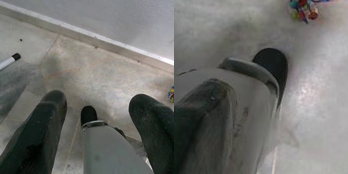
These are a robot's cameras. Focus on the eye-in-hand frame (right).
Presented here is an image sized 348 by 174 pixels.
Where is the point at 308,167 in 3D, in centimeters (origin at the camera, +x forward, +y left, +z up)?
(65.3, -9.0, -15.0)

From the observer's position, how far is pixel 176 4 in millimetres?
640

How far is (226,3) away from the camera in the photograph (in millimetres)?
628

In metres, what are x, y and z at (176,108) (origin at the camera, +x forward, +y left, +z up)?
(0.081, 0.019, -0.005)

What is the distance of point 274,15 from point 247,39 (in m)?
0.065

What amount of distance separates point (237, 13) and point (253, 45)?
0.208 feet

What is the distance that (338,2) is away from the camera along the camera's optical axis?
60.4cm

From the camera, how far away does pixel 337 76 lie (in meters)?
0.625

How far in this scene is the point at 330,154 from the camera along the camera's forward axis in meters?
0.646

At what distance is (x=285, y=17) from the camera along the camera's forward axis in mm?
620

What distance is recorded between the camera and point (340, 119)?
2.085 feet

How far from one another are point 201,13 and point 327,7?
0.736ft

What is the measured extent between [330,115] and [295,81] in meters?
0.090

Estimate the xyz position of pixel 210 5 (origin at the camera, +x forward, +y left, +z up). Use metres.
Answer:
(0.633, 0.088, 0.145)

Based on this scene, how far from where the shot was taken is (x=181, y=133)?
0.234 ft

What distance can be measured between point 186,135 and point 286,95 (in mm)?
573

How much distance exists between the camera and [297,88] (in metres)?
0.637

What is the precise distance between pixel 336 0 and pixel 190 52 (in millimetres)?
277
